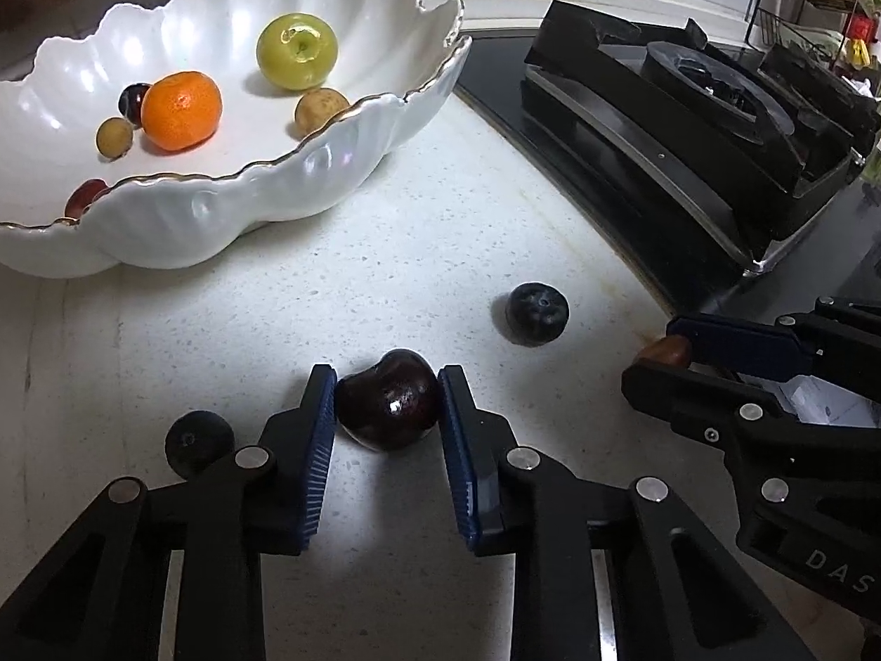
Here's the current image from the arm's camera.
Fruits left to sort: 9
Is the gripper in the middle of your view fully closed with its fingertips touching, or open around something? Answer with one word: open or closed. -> Open
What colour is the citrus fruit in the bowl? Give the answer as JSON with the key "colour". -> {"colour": "orange"}
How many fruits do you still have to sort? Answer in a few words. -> 9 fruits
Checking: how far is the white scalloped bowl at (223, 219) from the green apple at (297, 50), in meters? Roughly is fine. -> 0.14 m
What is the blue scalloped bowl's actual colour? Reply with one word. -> White
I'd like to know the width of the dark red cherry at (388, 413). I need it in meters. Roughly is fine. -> 0.03 m
